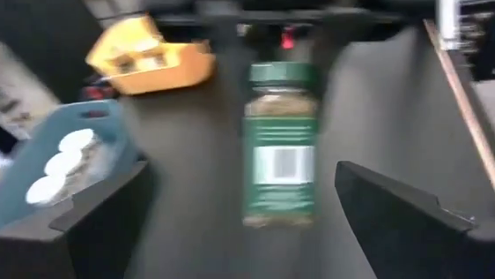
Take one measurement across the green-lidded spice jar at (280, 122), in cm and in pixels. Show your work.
Actual size ≈ 9.9 cm
Opposite edges: (280, 224), (281, 62)
Size in pixels = √((281 − 280)² + (224 − 62)²) = 162 px
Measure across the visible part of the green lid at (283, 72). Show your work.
Actual size ≈ 3.9 cm
Opposite edges: (251, 72), (313, 72)
Size in pixels = 313 − 251 = 62 px
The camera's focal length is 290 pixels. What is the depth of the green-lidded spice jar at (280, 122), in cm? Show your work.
Distance = focal length × actual size ÷ size in pixels = 290 × 9.9 ÷ 162 = 17.7 cm
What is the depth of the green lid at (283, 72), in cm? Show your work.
Distance = focal length × actual size ÷ size in pixels = 290 × 3.9 ÷ 62 = 18.2 cm
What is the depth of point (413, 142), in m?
0.425
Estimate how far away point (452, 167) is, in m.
0.386
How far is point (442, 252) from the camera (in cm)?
6.2
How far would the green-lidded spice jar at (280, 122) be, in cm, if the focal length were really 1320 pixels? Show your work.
Distance = focal length × actual size ÷ size in pixels = 1320 × 9.9 ÷ 162 = 80.7 cm
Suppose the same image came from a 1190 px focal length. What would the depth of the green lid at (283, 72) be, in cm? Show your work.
Distance = focal length × actual size ÷ size in pixels = 1190 × 3.9 ÷ 62 = 74.9 cm
